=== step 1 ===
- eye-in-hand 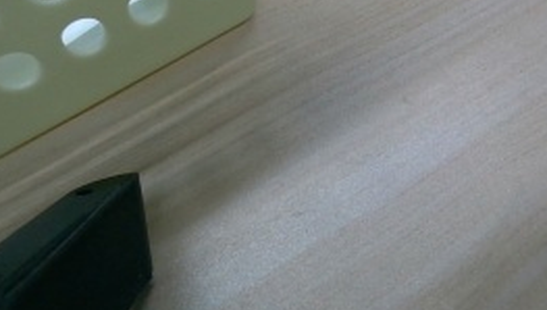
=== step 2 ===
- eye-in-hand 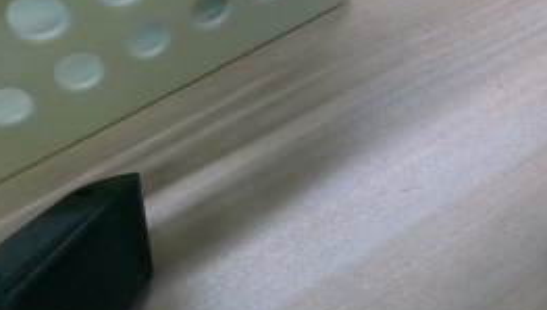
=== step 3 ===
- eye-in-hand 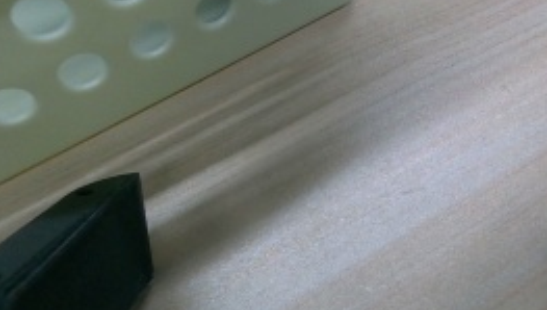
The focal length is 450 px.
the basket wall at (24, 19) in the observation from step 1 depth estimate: 91 mm
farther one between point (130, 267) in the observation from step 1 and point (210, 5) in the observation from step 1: point (210, 5) in the observation from step 1
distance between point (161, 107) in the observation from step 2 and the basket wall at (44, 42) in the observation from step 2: 35 mm
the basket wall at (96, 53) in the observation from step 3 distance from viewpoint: 95 mm
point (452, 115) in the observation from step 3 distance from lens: 110 mm
